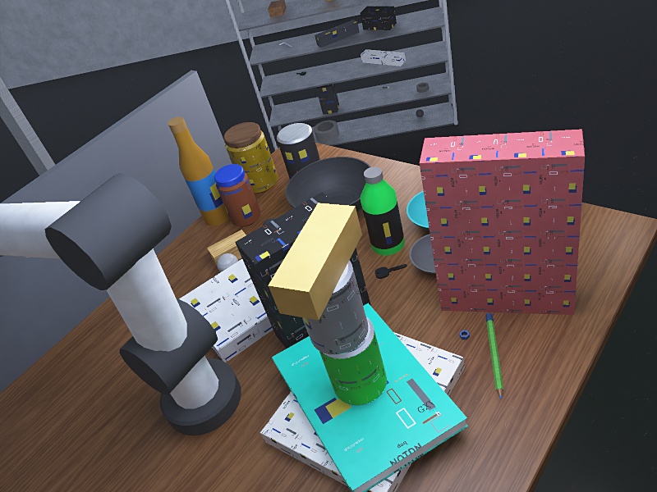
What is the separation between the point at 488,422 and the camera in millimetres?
797

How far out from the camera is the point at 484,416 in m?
0.805

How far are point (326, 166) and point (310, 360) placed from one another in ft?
1.580

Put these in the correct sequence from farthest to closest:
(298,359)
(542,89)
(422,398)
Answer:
(542,89), (298,359), (422,398)

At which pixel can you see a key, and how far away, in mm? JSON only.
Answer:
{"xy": [386, 271], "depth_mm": 1037}

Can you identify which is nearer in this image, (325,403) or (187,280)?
(325,403)

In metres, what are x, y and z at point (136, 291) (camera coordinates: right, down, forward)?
(-0.220, 0.052, 0.699)

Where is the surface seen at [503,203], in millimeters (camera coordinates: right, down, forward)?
(224, -54, 781)

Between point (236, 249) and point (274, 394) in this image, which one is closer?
point (274, 394)

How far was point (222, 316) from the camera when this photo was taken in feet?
3.284

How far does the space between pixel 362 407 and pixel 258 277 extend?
224 mm

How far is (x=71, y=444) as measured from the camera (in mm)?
922

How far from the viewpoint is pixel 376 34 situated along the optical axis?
2.477m

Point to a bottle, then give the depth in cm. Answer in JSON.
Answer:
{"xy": [198, 175], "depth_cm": 116.5}

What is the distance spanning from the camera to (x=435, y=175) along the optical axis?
77.4 cm

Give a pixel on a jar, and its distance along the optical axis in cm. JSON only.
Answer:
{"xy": [237, 195], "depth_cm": 116.7}

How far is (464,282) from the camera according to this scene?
897 mm

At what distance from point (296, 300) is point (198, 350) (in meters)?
0.253

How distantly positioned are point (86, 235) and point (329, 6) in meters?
2.027

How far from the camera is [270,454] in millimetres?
833
